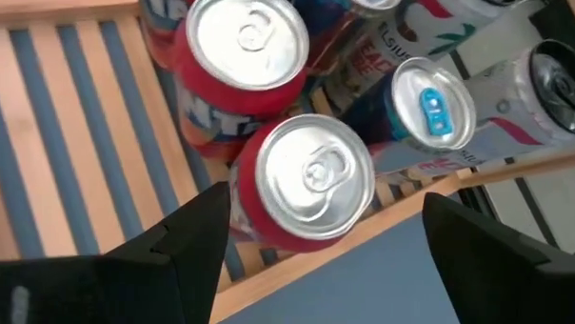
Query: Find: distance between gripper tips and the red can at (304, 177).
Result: roughly 2.5 cm
